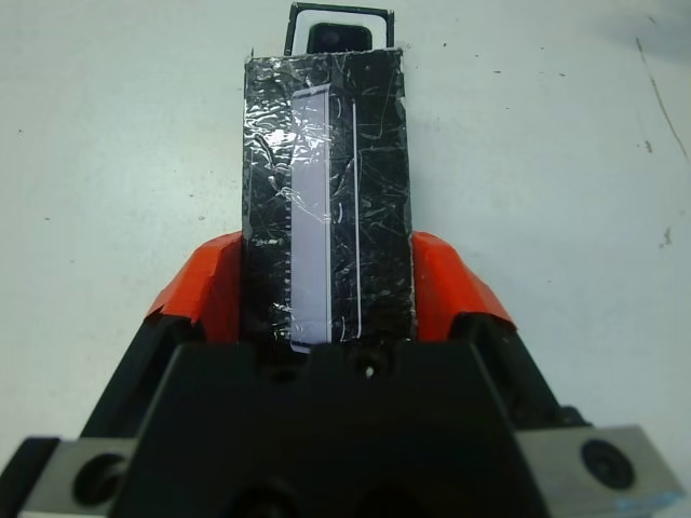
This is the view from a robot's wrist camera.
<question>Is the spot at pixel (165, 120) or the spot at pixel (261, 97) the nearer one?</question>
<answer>The spot at pixel (261, 97) is closer to the camera.</answer>
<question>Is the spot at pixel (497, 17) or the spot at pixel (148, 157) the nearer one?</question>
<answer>The spot at pixel (148, 157) is closer to the camera.</answer>
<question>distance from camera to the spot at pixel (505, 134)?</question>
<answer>15.9 cm from the camera.</answer>
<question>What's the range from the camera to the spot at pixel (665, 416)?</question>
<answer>Approximately 13.3 cm.</answer>
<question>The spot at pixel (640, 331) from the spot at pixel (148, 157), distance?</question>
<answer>About 23.2 cm.</answer>
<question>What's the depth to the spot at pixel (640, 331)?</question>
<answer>About 14.1 cm.</answer>
